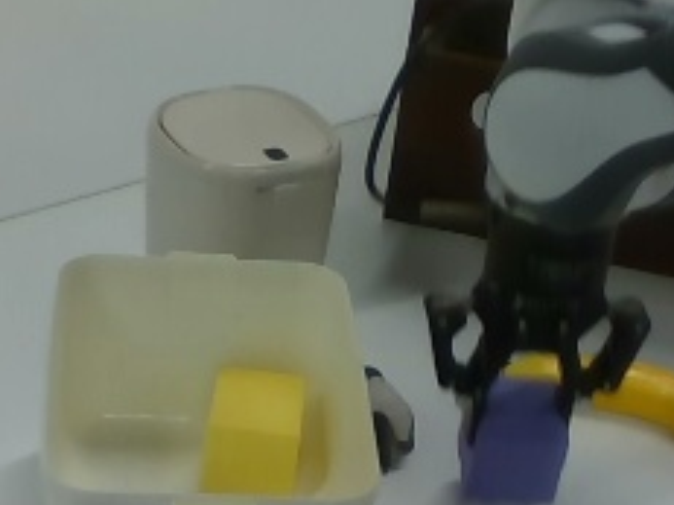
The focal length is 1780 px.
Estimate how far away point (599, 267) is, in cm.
104.2
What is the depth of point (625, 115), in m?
0.83
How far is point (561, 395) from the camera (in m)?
1.13
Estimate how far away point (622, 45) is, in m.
0.84
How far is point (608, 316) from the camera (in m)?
1.09
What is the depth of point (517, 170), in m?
0.88
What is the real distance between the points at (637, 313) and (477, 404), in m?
0.11
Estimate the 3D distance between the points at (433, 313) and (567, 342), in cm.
8.4
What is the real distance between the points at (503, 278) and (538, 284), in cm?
2.3
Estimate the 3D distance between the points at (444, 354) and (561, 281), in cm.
9.3
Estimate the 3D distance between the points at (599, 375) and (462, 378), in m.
0.09
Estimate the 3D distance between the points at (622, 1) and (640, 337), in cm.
23.9
